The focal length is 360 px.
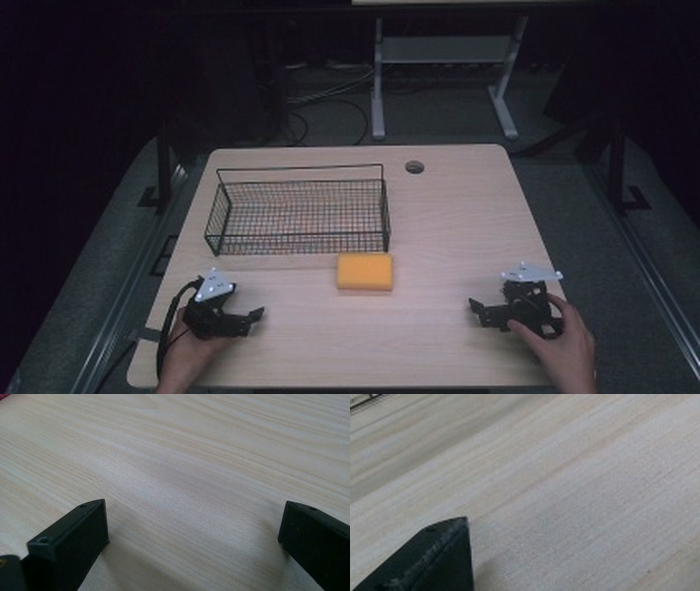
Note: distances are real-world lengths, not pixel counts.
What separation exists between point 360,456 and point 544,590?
85 mm

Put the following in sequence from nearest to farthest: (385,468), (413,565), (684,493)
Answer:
(413,565), (684,493), (385,468)

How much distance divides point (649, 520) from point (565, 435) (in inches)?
1.79

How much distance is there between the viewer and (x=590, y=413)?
139mm

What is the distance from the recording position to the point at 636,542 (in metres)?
0.109

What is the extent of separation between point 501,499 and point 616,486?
0.040 metres

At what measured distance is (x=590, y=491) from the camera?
121 millimetres

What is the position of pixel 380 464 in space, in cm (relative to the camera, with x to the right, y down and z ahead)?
(-5.1, -1.0, 13.8)

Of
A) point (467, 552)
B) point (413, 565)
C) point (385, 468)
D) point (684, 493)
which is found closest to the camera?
point (413, 565)

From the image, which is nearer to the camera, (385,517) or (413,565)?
(413,565)

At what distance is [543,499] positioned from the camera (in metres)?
0.122

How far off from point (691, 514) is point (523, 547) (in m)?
0.056

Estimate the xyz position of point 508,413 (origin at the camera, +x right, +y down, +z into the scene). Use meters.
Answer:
(-0.006, -0.031, 0.144)

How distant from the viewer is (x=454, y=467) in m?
0.134

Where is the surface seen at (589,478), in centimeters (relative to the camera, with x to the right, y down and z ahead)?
(2.3, -0.5, 12.4)

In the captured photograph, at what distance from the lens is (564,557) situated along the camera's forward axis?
0.362 ft

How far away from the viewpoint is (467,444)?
5.45 inches

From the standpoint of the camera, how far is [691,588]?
0.099 meters

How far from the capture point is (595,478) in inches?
4.86

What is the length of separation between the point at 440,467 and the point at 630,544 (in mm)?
72

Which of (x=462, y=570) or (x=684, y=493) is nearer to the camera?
(x=462, y=570)

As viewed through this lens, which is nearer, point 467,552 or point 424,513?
point 467,552

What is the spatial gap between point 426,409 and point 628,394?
0.081 meters
